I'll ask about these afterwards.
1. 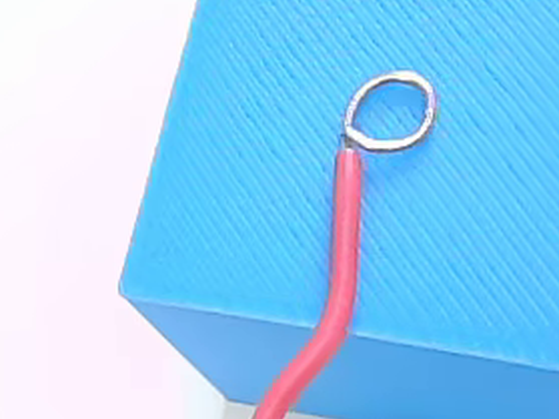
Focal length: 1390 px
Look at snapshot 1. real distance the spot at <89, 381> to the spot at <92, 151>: 3.5 cm
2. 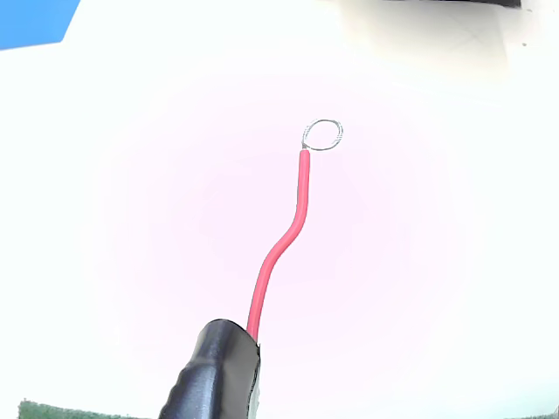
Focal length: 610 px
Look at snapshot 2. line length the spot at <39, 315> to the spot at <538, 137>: 25.0 cm
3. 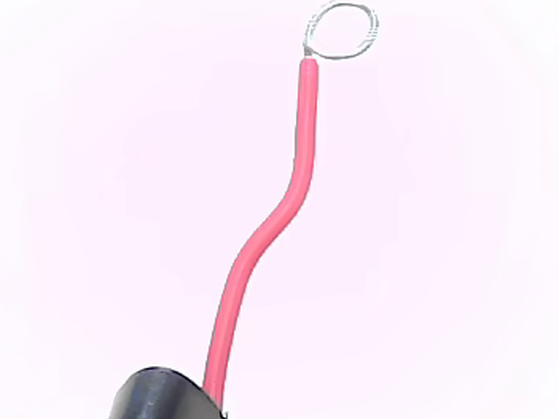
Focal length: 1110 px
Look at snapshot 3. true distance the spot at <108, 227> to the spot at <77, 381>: 3.9 cm
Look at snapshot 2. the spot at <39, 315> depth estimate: 24.8 cm
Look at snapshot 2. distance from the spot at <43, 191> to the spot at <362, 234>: 15.7 cm
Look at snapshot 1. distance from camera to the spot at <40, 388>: 19.3 cm
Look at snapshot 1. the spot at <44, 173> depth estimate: 20.5 cm
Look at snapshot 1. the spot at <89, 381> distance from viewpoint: 19.2 cm
